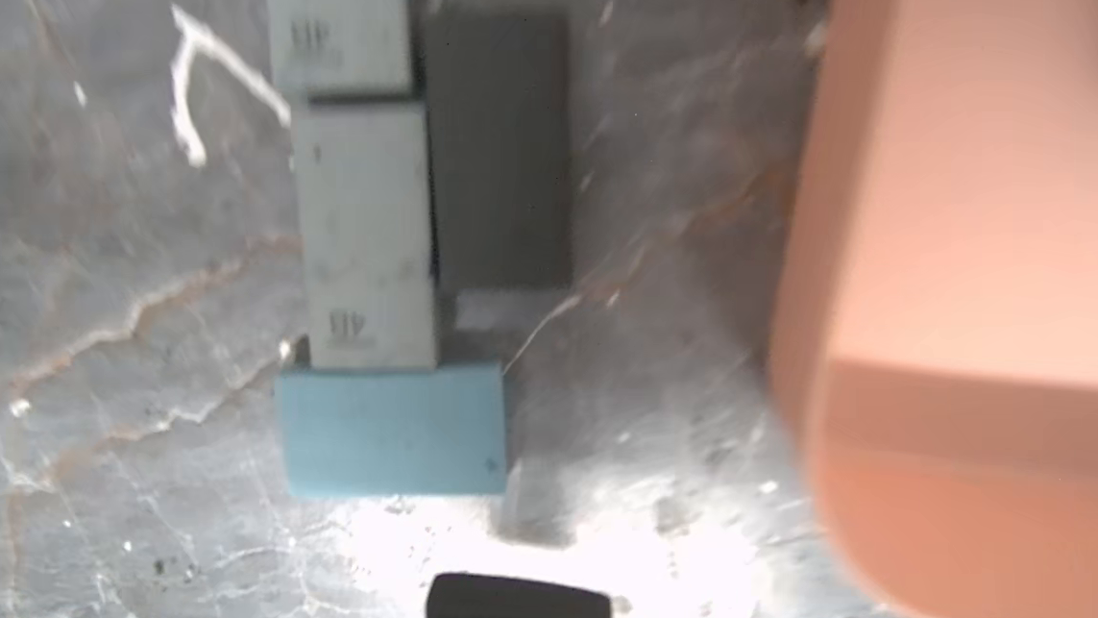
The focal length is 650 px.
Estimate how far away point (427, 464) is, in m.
0.127
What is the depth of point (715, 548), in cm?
13.7
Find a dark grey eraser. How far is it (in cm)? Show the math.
Position in the image: (497, 55)
Opposite edges: (430, 149), (570, 146)
Span in the image = √((570 − 430)² + (149 − 146)²) = 140 px
True span ≈ 2.5 cm
Depth = focal length × true span ÷ span in the image = 650 × 2.5 ÷ 140 = 11.6 cm
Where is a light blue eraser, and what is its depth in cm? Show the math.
Position in the image: (394, 432)
Opposite edges: (281, 432), (504, 427)
Span in the image = √((504 − 281)² + (432 − 427)²) = 223 px
True span ≈ 4.4 cm
Depth = focal length × true span ÷ span in the image = 650 × 4.4 ÷ 223 = 12.8 cm
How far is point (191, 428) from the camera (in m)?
0.138
